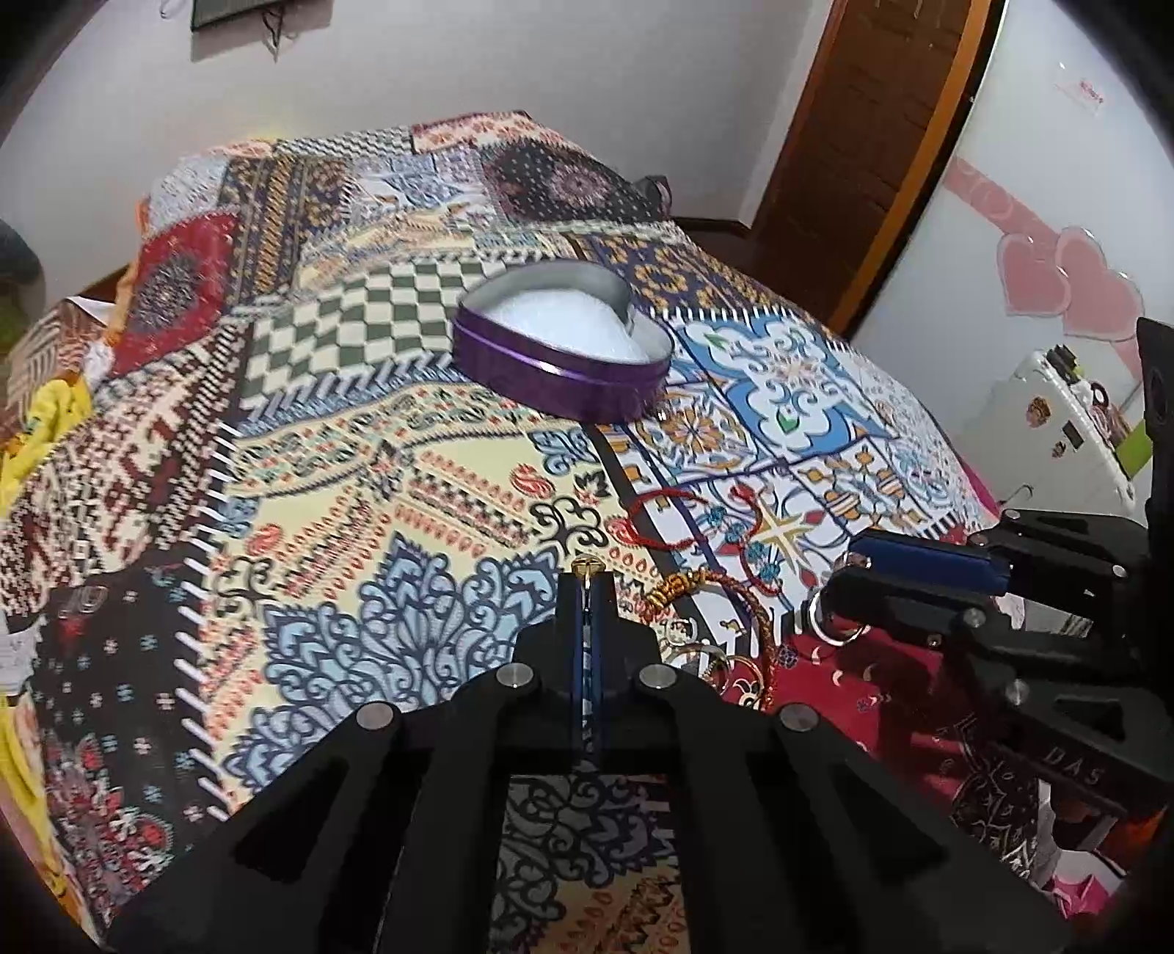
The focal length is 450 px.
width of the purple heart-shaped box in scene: 95 millimetres
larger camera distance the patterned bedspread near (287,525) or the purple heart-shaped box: the purple heart-shaped box
